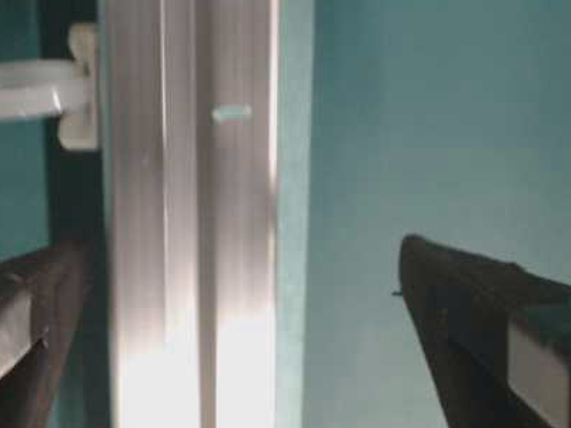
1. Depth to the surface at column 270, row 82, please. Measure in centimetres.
The camera is 15.6 cm from the surface at column 270, row 82.
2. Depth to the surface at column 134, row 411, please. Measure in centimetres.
The camera is 16.9 cm from the surface at column 134, row 411.
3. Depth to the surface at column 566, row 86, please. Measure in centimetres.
The camera is 21.2 cm from the surface at column 566, row 86.
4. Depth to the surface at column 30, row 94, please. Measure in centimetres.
The camera is 15.8 cm from the surface at column 30, row 94.
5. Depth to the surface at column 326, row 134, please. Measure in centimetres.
The camera is 21.3 cm from the surface at column 326, row 134.
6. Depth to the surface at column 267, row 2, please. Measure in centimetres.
The camera is 15.3 cm from the surface at column 267, row 2.
